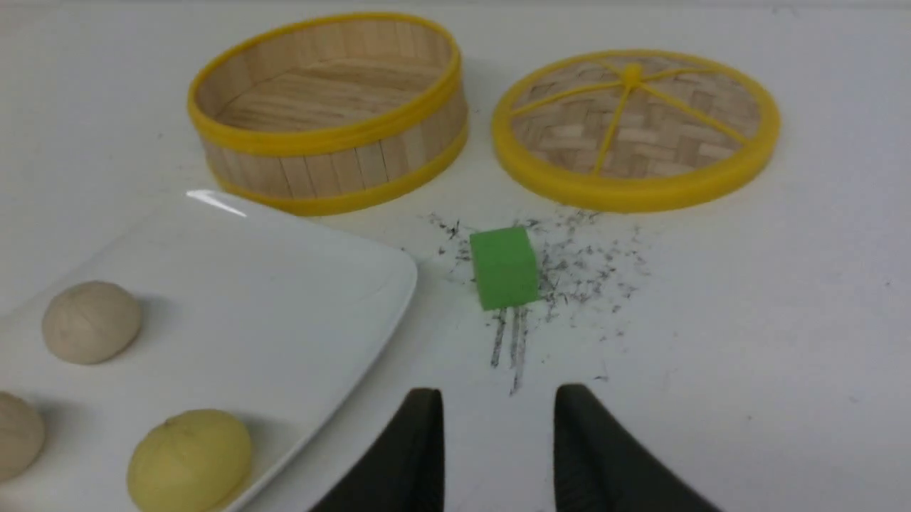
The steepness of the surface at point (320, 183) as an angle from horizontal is 89 degrees.
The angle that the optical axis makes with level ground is 41 degrees.
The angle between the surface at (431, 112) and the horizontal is 89 degrees.
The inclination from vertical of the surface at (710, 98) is 76 degrees.
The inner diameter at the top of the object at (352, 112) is 0.208 m.
